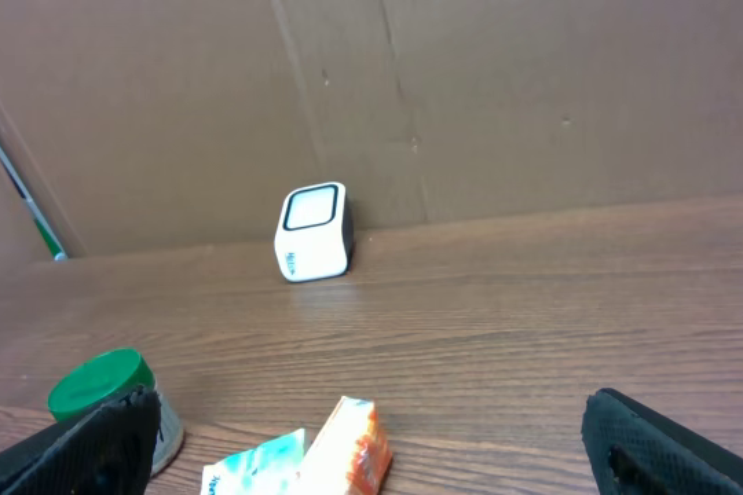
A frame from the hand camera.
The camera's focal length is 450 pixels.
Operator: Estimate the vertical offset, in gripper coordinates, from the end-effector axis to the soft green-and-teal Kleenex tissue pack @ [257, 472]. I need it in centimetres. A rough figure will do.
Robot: down 18 centimetres
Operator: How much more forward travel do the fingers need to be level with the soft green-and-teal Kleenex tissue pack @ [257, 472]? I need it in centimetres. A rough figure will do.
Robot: approximately 12 centimetres
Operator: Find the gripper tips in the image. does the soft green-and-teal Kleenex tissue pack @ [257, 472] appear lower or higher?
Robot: lower
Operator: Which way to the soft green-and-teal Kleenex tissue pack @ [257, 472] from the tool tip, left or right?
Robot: left
